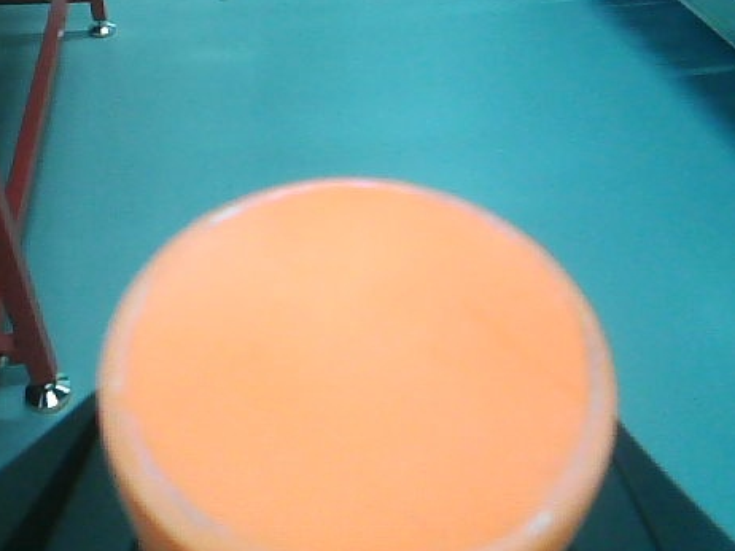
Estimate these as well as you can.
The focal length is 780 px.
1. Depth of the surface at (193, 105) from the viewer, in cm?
about 200.8 centimeters
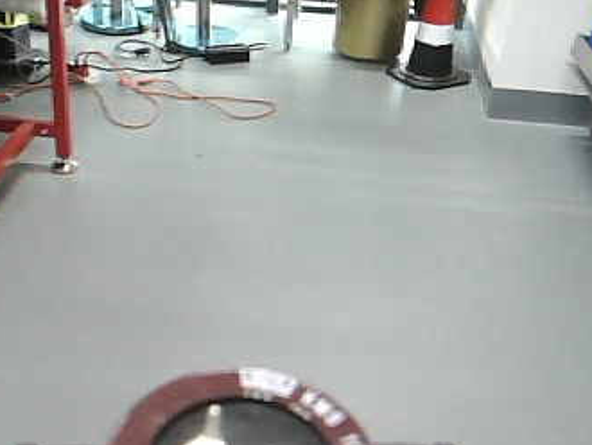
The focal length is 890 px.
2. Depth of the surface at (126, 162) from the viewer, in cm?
about 263.1 centimeters
